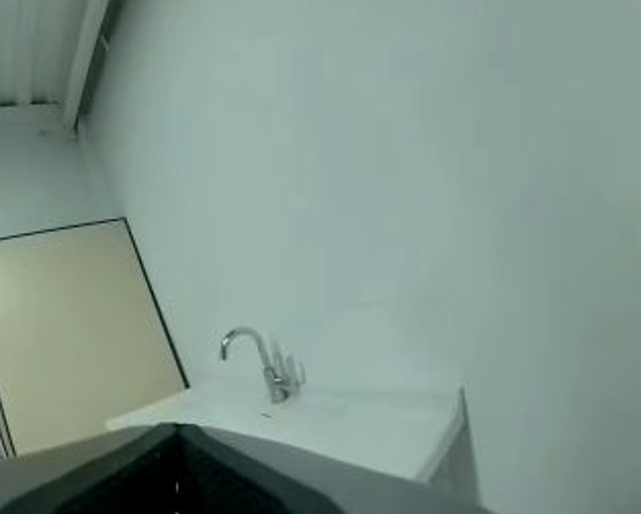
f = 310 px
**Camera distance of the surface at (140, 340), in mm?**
About 1315 mm from the camera.

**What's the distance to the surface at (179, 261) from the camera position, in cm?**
Maybe 124.8 cm.

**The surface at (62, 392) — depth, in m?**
Looks like 0.948 m.

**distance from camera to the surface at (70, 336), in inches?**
Depth: 42.2 in.

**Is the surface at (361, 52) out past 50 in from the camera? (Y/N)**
N

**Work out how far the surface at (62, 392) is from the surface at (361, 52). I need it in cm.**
Looks like 161.6 cm.

